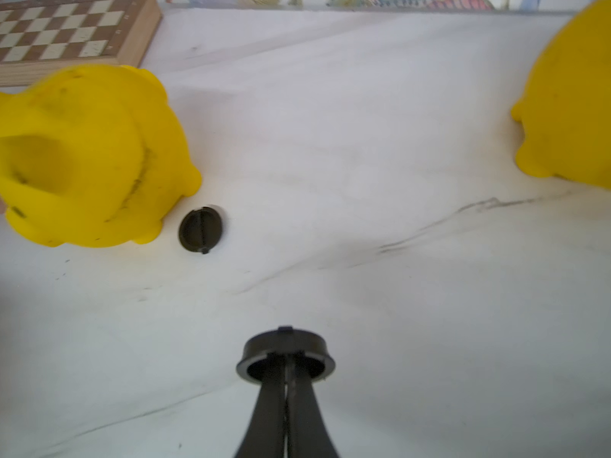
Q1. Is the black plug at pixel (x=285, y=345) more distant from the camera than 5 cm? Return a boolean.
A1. true

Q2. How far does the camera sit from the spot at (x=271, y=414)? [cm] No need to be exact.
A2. about 7 cm

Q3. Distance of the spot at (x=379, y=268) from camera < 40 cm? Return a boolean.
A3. true

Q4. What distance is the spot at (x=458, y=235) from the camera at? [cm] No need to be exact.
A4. about 19 cm

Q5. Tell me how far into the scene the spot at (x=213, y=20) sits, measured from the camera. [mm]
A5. about 309 mm

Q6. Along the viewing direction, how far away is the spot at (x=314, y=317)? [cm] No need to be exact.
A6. about 17 cm

